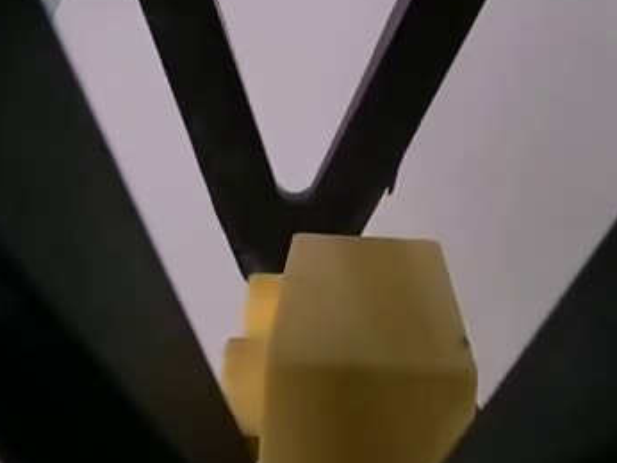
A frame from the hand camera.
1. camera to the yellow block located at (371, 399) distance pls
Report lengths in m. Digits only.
0.063
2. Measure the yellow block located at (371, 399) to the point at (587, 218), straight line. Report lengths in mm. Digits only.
216
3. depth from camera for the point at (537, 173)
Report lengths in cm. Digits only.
26.8
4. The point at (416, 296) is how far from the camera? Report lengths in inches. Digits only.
3.0
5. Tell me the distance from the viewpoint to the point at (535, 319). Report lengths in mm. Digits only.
257
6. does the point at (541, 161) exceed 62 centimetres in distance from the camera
No.
